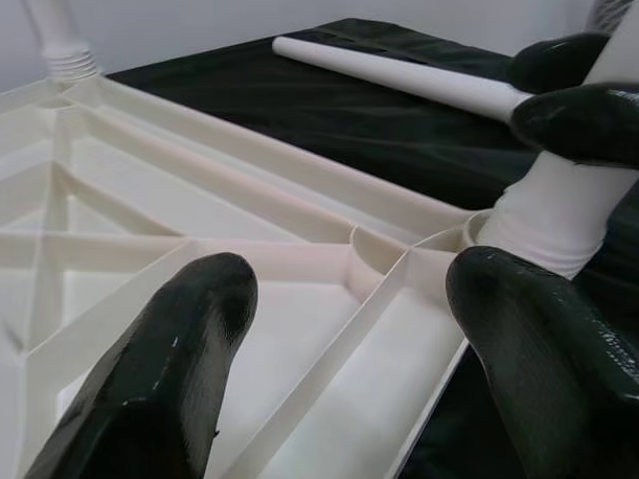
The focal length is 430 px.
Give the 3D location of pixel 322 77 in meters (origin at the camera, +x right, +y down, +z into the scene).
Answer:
(0.003, -0.172, 0.451)

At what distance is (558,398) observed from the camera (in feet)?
0.21

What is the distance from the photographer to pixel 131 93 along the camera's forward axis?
0.36m

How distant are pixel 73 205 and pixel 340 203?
7.13 inches

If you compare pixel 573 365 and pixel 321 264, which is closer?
pixel 573 365

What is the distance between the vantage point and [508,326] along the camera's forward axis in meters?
0.08

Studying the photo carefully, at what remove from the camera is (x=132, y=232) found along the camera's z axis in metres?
0.26

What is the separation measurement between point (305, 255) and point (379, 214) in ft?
0.20

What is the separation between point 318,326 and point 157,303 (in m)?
0.14

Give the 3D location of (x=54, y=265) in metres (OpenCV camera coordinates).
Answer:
(-0.142, 0.014, 0.226)

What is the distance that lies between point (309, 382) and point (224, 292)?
0.10 metres

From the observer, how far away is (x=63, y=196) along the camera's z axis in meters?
0.29

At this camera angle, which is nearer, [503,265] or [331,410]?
[503,265]

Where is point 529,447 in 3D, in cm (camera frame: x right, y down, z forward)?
(3.5, 3.5, 7.1)

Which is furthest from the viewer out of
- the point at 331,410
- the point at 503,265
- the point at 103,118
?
the point at 103,118

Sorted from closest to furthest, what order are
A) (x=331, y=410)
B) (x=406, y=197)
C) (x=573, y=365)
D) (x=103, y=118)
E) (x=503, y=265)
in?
(x=573, y=365) < (x=503, y=265) < (x=331, y=410) < (x=406, y=197) < (x=103, y=118)

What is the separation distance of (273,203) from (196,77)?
0.880 ft

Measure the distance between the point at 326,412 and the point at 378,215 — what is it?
0.403 feet

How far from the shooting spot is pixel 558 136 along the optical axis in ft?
0.41

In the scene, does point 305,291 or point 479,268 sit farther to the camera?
point 305,291

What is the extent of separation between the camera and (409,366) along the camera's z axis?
0.612 ft

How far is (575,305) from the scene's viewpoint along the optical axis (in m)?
0.07

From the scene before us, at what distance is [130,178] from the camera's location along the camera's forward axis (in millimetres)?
304
